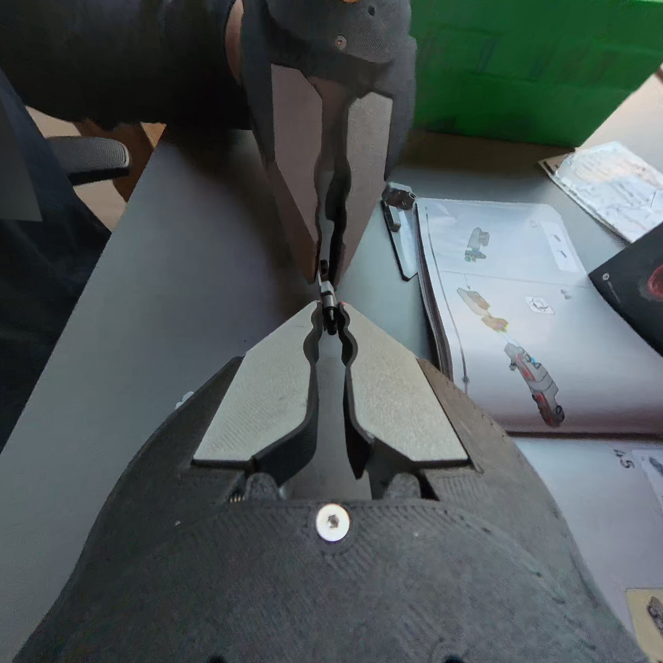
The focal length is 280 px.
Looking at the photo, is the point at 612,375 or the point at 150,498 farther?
the point at 612,375

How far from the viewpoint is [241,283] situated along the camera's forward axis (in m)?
0.198

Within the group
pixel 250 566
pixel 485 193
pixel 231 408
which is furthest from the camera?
pixel 485 193

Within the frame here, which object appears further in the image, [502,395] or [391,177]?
[391,177]

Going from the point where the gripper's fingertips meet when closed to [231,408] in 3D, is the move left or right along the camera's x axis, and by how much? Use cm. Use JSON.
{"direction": "left", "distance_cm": 2.7}

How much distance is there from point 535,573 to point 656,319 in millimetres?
210

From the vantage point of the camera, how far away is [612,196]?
0.834ft

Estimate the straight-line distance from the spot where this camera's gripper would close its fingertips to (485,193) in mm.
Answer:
203

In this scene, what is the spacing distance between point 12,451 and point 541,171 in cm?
44.4

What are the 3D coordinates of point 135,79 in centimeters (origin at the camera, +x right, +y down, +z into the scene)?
(-15.8, -20.3, 22.4)

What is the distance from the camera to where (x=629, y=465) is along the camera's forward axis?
5.74 inches

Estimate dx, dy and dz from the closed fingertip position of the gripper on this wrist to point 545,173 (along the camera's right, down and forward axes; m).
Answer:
(0.205, -0.138, 0.114)

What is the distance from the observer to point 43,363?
0.200 metres

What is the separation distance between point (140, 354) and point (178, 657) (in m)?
0.170

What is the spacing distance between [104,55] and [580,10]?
1.150 feet

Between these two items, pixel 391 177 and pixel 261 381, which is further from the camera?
pixel 391 177

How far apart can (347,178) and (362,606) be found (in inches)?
6.64

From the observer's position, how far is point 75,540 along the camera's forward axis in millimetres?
131

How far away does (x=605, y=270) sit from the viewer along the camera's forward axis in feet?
0.647

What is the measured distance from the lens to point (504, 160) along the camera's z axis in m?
0.273

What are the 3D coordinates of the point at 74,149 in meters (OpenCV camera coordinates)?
(-0.340, -0.240, 0.368)

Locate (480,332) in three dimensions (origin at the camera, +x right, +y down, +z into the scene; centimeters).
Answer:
(8.8, 0.1, 16.3)

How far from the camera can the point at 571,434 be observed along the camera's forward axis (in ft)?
0.515

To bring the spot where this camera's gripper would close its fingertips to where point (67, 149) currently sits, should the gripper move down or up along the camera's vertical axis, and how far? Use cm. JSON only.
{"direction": "up", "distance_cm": 22.5}

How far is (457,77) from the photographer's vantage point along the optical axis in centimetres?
24.0

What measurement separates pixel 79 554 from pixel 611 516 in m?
0.255

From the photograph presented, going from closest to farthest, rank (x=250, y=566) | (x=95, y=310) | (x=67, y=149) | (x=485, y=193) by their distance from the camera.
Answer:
(x=250, y=566)
(x=95, y=310)
(x=485, y=193)
(x=67, y=149)
